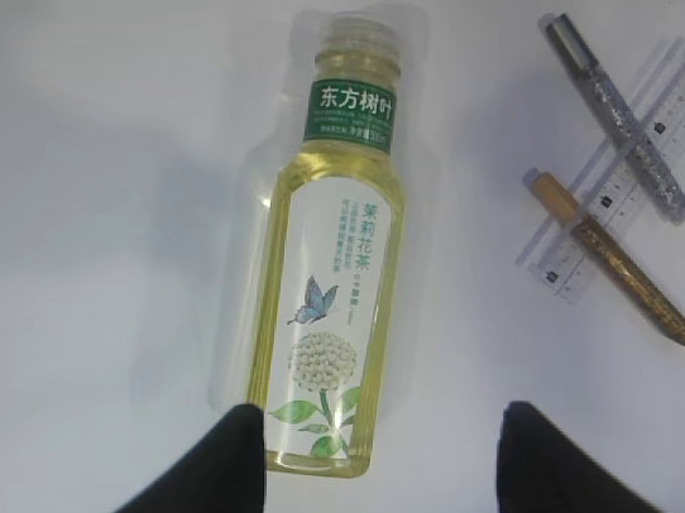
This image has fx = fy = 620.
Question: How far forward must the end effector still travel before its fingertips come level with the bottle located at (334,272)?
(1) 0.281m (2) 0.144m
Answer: (2)

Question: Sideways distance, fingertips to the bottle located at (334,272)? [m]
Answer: left 0.019m

